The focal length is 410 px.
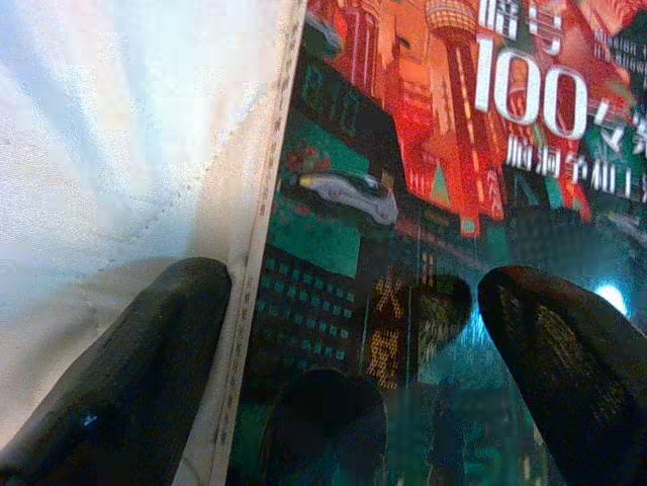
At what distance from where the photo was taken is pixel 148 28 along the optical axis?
0.10 meters

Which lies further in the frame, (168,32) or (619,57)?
(619,57)

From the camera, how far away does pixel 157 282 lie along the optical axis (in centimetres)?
8.3

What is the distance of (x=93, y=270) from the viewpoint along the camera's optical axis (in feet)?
0.30

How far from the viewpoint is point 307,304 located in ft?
0.32

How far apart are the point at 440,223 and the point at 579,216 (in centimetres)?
5.0

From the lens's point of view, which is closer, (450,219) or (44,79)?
(44,79)

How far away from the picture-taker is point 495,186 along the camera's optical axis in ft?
0.40

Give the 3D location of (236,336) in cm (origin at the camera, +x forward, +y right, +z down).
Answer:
(9.3, -2.0, 2.1)

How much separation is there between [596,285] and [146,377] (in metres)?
0.13

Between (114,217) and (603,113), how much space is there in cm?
15.3

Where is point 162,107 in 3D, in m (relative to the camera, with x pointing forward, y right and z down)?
(0.100, -0.040, -0.033)

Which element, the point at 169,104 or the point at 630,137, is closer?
the point at 169,104

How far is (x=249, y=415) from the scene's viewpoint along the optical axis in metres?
0.09

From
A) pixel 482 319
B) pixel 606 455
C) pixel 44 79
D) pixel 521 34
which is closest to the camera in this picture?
pixel 606 455

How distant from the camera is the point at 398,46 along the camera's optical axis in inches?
4.67

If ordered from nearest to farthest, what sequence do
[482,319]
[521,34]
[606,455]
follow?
1. [606,455]
2. [482,319]
3. [521,34]

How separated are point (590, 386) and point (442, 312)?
4.7 centimetres

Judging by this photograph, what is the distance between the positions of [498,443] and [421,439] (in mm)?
24

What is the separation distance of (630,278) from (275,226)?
11.4 cm

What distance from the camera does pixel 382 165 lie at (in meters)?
0.11

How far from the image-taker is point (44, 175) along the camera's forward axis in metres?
0.09

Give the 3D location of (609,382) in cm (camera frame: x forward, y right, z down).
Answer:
(6.0, 4.1, 2.0)
